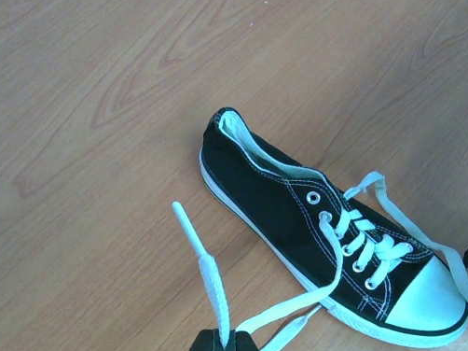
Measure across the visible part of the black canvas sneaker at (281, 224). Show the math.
Real span ≈ 22.3 cm
Opposite edges: (203, 145), (401, 345)
Apparent span = √((401 − 203)² + (345 − 145)²) = 281 px
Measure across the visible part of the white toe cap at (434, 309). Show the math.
Real span ≈ 4.3 cm
Opposite edges: (407, 286), (454, 325)
Apparent span = √((454 − 407)² + (325 − 286)²) = 61 px
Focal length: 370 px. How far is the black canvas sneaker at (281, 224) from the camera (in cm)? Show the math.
Depth = focal length × real span ÷ apparent span = 370 × 22.3 ÷ 281 = 29.4 cm
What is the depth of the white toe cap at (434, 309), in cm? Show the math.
Depth = focal length × real span ÷ apparent span = 370 × 4.3 ÷ 61 = 26.1 cm
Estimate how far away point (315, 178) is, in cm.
26.0
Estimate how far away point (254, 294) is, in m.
0.309
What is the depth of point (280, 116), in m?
0.360
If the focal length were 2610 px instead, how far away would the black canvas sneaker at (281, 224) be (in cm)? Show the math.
Depth = focal length × real span ÷ apparent span = 2610 × 22.3 ÷ 281 = 207.1 cm
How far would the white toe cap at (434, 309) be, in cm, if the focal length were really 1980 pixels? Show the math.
Depth = focal length × real span ÷ apparent span = 1980 × 4.3 ÷ 61 = 139.6 cm
